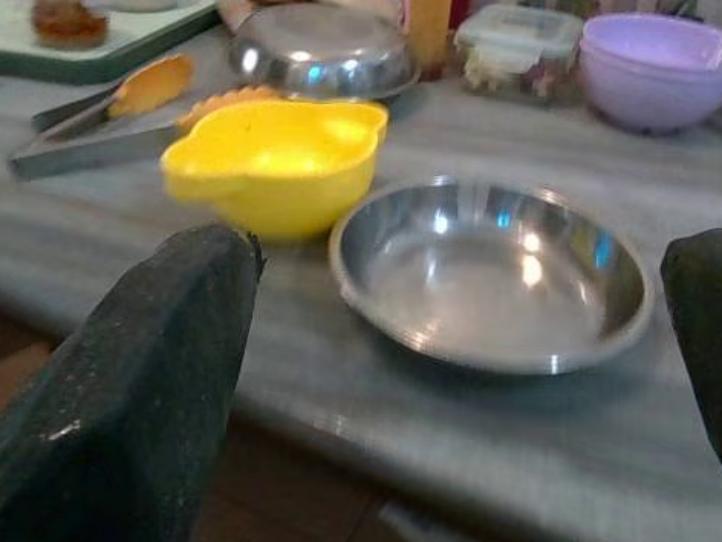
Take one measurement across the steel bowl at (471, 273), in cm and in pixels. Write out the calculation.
Real size: about 15.4 cm
Edges: (331, 255), (651, 298)
Apparent size = sqrt((651 - 331)^2 + (298 - 255)^2) = 323 px
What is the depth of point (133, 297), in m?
0.072
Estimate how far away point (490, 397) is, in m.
0.275
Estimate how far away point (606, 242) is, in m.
0.340
